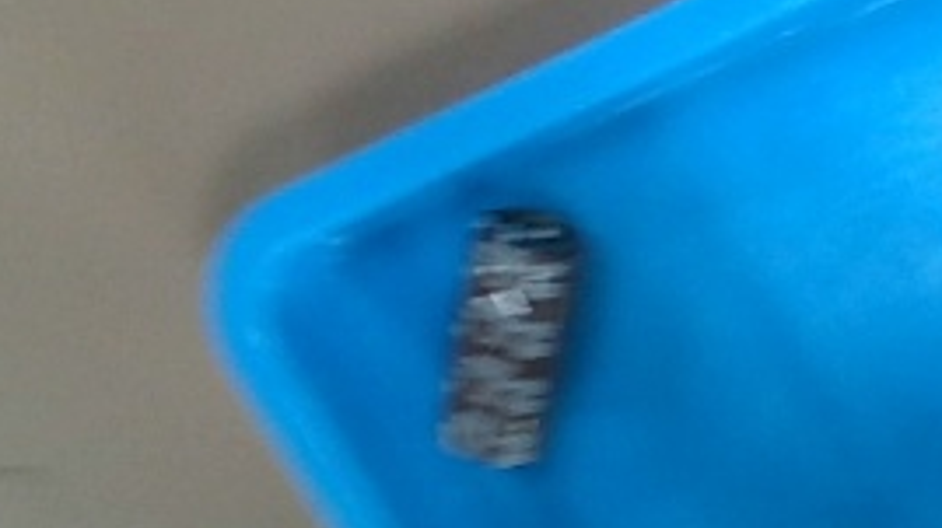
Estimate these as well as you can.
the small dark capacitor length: 0.07 metres
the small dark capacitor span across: 0.03 metres
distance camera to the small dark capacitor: 0.34 metres
